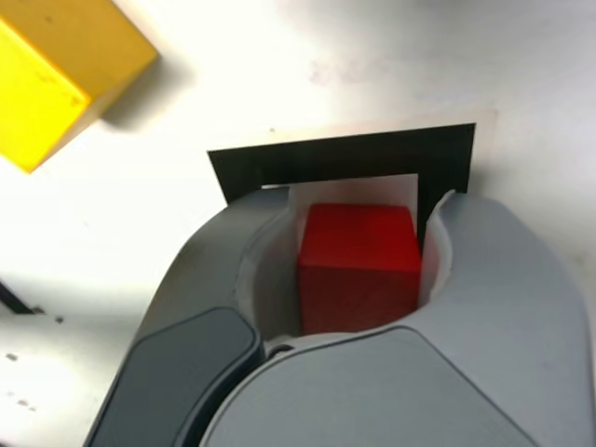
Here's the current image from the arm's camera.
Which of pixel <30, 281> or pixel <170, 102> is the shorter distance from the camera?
Pixel <170, 102>.
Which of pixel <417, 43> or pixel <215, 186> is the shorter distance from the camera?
Pixel <417, 43>.
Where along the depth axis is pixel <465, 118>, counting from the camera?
4.7 inches.
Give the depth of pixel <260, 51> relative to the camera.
4.5 inches.
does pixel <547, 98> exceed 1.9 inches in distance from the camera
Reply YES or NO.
YES.
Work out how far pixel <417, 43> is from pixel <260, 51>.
1.9 inches.
